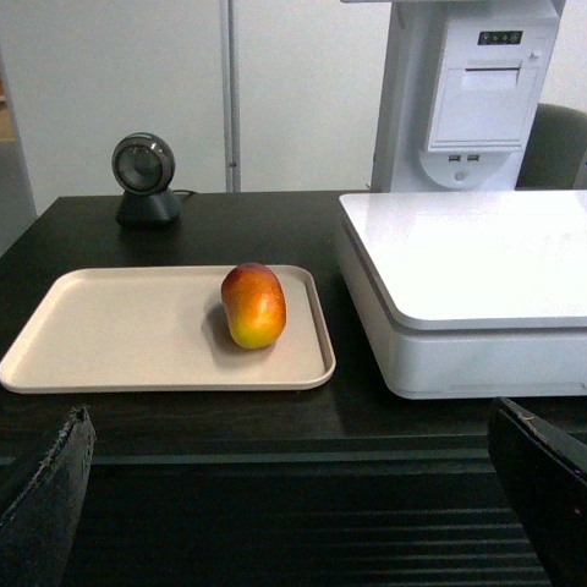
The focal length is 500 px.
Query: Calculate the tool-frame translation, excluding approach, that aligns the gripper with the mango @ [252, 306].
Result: Right by 1mm; down by 160mm.
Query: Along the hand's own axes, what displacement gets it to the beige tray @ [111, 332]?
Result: Left by 140mm; down by 210mm; forward by 345mm.
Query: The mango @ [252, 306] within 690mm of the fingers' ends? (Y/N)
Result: Y.
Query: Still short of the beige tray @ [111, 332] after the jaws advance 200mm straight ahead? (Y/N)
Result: Y.
